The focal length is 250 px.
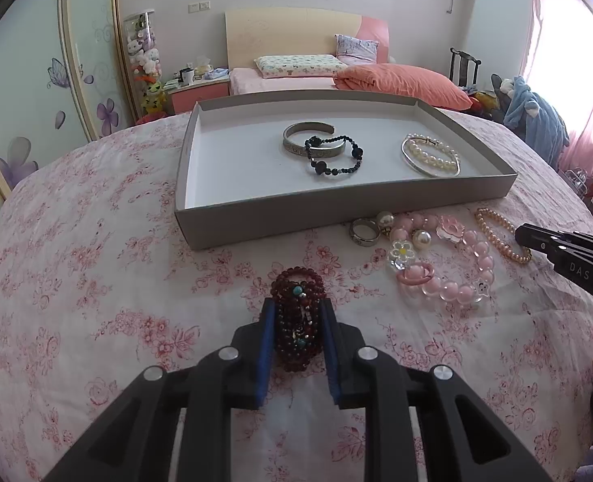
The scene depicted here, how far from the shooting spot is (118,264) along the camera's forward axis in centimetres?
14.0

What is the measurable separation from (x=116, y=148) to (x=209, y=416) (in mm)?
346

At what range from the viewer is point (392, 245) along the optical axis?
0.15 metres

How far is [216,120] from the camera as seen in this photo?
264mm

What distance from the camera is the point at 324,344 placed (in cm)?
9.1

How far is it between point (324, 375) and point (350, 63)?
7.136ft

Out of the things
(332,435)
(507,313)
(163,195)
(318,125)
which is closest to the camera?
(332,435)

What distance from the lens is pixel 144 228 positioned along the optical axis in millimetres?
162

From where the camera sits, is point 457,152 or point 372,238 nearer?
point 372,238

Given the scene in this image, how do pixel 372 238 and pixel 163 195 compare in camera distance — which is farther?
pixel 163 195

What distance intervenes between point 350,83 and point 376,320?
1.48m

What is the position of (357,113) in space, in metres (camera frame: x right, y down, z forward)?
(0.082, -0.172, 0.298)

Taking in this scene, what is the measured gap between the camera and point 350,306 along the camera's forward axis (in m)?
0.13

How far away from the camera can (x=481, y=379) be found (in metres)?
0.10

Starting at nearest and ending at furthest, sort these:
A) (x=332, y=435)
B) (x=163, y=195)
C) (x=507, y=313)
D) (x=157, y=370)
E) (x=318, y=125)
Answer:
(x=157, y=370) → (x=332, y=435) → (x=507, y=313) → (x=163, y=195) → (x=318, y=125)

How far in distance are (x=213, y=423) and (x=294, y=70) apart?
72.49 inches

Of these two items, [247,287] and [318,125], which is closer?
[247,287]

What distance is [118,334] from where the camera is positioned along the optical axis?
0.11 metres

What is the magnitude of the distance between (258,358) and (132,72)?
220.3 cm

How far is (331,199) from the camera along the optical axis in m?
0.14

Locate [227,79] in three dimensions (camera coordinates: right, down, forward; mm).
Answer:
(-492, -1161, 1475)

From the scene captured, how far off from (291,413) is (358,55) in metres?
2.35

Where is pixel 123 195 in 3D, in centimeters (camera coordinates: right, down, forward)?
(-15.9, -4.3, 18.7)
